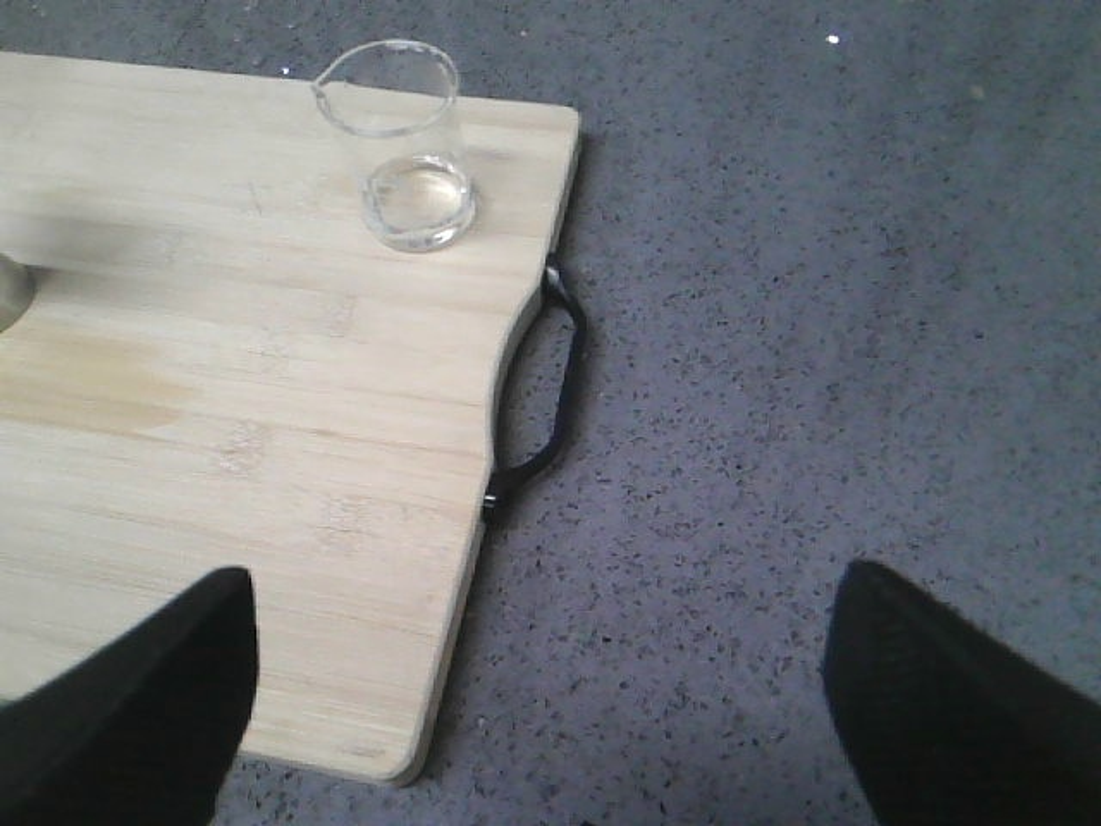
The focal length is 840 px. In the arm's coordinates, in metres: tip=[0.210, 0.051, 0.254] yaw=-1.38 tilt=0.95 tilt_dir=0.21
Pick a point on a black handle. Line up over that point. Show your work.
Black handle: at (506, 480)
Going straight down, the gripper lands at: (577, 796)
Gap right in the image ~ -0.019 m
Gap up in the image ~ 0.091 m
Image right, in the arm's axes = (cos(yaw), sin(yaw)) = (cos(-1.38), sin(-1.38)) = (0.190, -0.982)
Image up, in the arm's axes = (-sin(yaw), cos(yaw)) = (0.982, 0.190)
Move = gap right * image right + gap up * image up = -0.019 * (0.190, -0.982) + 0.091 * (0.982, 0.190) = (0.086, 0.036) m
Goal = tip + move = (0.210, 0.051) + (0.086, 0.036) = (0.296, 0.087) m
Length of the move = sqrt(0.086**2 + 0.036**2) = 0.093 m
Lined up to begin with (within 0.02 m)? 0.093 >= 0.02, so no
